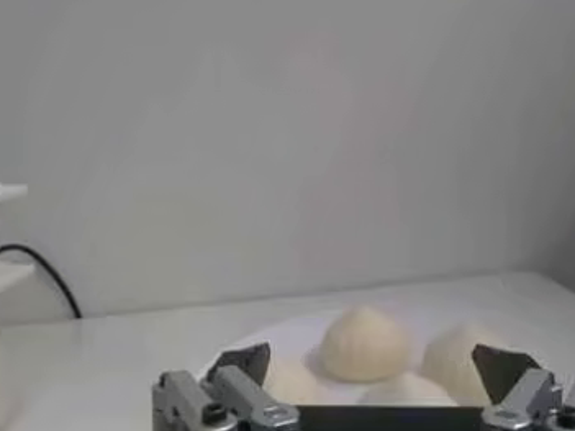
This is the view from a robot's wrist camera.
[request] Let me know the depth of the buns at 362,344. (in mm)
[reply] 438 millimeters
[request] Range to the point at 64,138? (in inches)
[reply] 25.1 inches
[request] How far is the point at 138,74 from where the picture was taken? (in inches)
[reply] 24.6 inches
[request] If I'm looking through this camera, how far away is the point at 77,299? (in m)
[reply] 0.677 meters
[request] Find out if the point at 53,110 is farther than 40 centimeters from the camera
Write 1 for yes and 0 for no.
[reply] 1
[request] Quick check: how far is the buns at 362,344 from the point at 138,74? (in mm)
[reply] 395 millimeters
